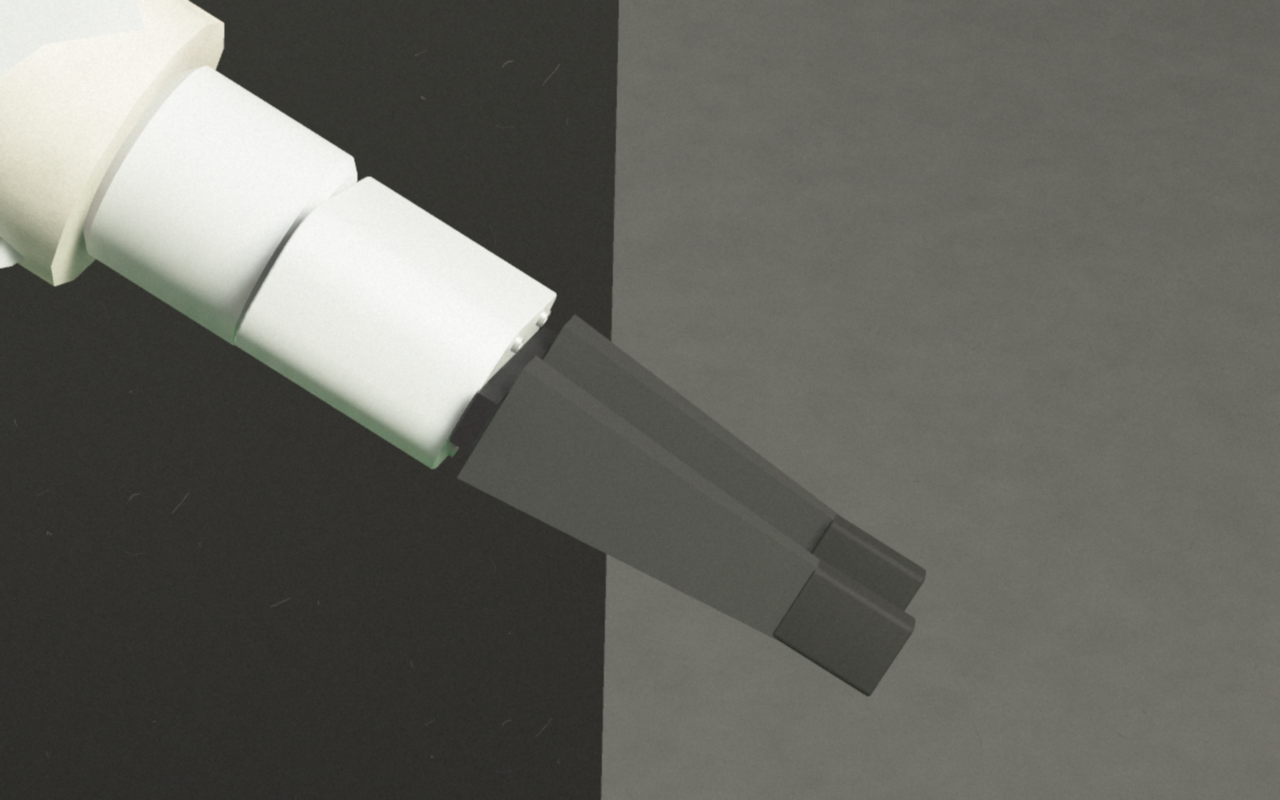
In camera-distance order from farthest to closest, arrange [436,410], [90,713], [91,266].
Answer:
1. [90,713]
2. [91,266]
3. [436,410]

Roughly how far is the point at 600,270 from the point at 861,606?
0.702 m

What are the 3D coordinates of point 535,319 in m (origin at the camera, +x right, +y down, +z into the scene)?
(-0.025, -0.020, 0.751)

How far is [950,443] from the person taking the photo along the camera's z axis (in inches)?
109.13

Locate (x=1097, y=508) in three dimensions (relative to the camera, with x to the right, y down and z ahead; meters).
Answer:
(0.398, 0.094, 2.687)

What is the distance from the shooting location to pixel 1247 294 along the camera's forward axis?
302.0 centimetres

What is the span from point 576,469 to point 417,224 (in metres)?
0.081

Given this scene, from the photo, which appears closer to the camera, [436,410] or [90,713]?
[436,410]

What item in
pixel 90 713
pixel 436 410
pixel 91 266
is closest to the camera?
pixel 436 410

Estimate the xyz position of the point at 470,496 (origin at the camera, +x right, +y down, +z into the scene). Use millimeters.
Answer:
(-79, 45, 1441)

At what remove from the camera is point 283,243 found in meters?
0.724

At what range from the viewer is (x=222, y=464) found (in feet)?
4.502

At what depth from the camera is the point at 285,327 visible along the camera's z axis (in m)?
0.715

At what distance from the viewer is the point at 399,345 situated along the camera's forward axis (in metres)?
0.712

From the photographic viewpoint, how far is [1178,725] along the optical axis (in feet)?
7.950

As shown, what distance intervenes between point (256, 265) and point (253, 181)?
20 millimetres

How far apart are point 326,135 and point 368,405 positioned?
2.001 feet

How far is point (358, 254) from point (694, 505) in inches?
3.82

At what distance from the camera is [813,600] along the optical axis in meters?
0.721

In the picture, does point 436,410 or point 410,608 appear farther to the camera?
point 410,608

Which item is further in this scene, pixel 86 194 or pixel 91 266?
pixel 91 266

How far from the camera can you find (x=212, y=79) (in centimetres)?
74.0

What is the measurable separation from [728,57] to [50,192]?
2.769 metres
